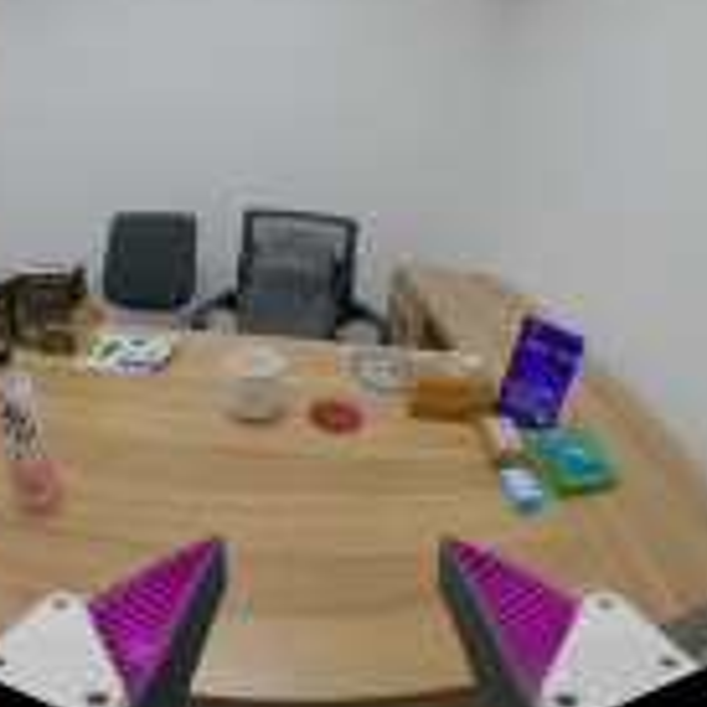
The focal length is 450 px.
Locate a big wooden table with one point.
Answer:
[276,523]

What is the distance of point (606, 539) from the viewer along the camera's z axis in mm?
538

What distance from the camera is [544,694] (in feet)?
0.204

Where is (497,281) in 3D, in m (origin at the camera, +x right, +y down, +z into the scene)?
(0.588, -0.298, 1.761)

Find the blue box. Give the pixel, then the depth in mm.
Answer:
(518, 487), 597 mm

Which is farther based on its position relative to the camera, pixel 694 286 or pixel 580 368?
pixel 580 368

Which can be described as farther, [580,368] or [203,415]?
[580,368]

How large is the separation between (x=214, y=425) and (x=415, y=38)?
6.017ft

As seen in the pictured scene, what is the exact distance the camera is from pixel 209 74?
1.556 metres

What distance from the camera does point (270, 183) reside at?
5.967ft

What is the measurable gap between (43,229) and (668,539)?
2434mm

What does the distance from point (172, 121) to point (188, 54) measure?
31.5 cm

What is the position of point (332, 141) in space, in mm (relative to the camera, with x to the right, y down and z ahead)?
(-81, -905, 1780)

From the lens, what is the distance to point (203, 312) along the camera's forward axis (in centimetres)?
139.4

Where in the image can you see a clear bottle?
(23, 441)

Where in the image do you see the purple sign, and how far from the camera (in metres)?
(539, 368), 0.756 metres

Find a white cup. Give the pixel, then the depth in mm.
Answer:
(255,384), 634 mm

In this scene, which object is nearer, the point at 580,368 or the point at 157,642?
the point at 157,642

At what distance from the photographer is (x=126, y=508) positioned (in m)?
0.472

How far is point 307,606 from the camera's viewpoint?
40.6cm

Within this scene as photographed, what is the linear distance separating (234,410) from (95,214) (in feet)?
5.303

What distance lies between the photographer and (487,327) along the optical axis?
1234mm
